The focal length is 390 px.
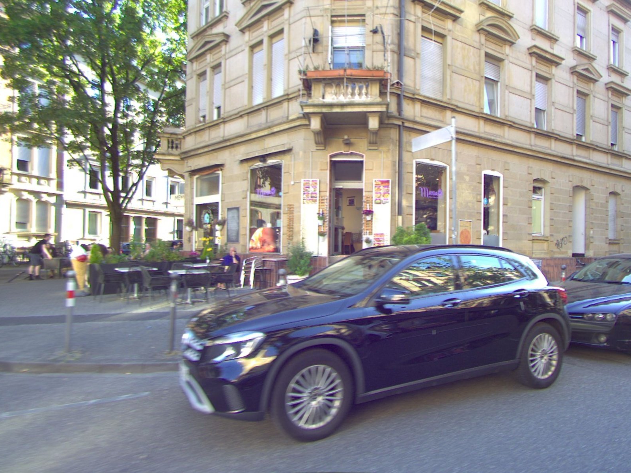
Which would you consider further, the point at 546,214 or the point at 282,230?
the point at 546,214

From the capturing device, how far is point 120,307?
854 cm

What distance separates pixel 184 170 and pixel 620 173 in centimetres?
1938

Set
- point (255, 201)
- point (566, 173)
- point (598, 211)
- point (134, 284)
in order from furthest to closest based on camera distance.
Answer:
point (598, 211), point (566, 173), point (255, 201), point (134, 284)

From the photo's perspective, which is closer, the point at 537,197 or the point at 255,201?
the point at 255,201

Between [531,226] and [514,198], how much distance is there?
5.96 feet

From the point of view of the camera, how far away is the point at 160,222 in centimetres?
3591

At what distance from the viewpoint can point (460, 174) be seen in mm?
12294

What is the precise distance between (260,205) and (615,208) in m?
16.4

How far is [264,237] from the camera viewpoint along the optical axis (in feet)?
40.3

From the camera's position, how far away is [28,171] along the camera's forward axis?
86.1ft

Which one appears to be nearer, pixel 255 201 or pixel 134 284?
pixel 134 284

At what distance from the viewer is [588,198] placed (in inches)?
635

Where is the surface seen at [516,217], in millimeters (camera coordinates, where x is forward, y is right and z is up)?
(13643, 7246, 659)

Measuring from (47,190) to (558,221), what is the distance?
30.6m

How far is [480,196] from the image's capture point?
12790 mm

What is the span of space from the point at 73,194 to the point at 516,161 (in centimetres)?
2896

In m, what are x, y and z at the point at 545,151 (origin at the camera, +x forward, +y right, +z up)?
(14.20, 8.64, 3.08)

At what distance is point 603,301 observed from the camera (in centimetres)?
506

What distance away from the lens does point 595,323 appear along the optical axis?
5097mm

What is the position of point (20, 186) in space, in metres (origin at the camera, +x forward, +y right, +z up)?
(25.83, -18.83, 3.05)

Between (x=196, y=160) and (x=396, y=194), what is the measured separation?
825 cm

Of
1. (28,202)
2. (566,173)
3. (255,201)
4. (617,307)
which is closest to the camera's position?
(617,307)
